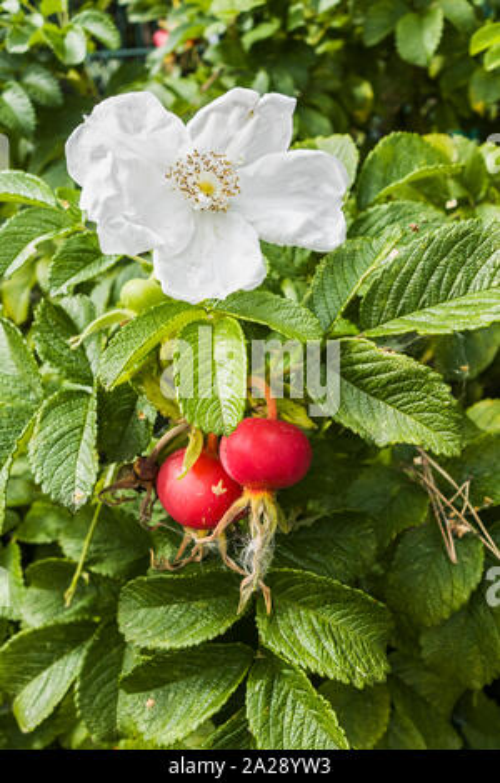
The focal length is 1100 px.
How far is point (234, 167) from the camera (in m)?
0.304
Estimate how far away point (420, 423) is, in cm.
29.7
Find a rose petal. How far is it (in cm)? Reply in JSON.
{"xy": [130, 175], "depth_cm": 29.1}
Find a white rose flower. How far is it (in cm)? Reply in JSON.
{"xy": [204, 189], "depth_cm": 30.0}
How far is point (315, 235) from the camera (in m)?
0.299
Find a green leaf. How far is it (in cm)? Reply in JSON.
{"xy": [180, 690], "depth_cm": 33.2}
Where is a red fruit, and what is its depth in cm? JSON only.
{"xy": [265, 453], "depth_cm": 29.9}
